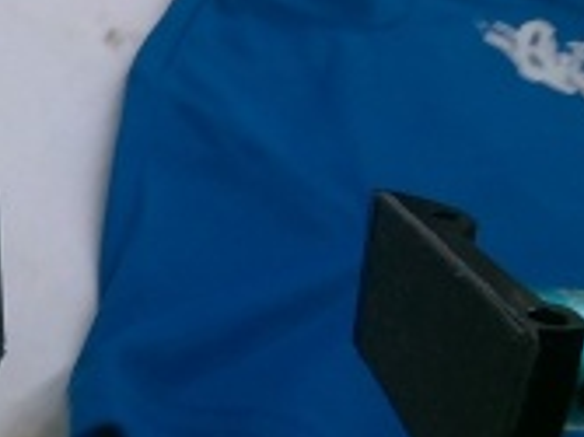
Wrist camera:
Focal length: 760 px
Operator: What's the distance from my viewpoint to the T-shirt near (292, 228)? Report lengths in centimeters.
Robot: About 22.5 cm
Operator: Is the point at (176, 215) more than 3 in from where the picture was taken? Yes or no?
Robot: Yes
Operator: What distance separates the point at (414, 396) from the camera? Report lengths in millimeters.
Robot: About 100 mm
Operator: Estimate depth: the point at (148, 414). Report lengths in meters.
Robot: About 0.152 m
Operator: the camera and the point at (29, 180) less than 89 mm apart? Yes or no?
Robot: No
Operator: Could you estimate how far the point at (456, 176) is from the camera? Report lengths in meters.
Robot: About 0.289 m
